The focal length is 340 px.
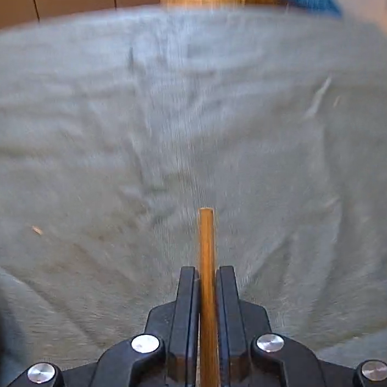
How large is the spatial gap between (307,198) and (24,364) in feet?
0.799

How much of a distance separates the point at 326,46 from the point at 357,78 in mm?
83

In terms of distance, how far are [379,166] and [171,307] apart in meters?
0.266

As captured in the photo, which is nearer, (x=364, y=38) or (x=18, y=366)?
(x=18, y=366)

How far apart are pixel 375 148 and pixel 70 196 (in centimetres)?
28.6

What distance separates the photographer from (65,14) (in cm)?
129.0

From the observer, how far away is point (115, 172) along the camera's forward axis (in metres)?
0.278

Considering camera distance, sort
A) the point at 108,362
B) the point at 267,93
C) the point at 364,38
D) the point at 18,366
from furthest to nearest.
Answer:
the point at 364,38 → the point at 267,93 → the point at 18,366 → the point at 108,362

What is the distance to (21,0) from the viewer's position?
118.3cm

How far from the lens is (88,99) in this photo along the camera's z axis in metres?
0.340

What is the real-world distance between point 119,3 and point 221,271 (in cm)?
148.9

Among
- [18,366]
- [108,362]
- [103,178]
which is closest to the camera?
[108,362]

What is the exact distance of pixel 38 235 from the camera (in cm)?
23.9

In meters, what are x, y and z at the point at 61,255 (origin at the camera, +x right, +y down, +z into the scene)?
(-0.096, 0.045, 0.230)

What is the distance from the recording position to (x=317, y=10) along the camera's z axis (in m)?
0.723

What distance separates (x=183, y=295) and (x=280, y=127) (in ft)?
0.809

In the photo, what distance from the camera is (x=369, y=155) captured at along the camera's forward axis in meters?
0.291

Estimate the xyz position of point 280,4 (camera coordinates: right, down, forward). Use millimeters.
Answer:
(235, -519, 802)

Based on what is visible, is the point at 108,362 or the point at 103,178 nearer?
the point at 108,362

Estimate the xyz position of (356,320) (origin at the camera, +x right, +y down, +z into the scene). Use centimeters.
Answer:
(10.9, 8.7, 19.8)

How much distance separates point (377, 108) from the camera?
33.8cm

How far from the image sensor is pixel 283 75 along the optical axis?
14.52 inches

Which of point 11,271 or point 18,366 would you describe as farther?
point 11,271
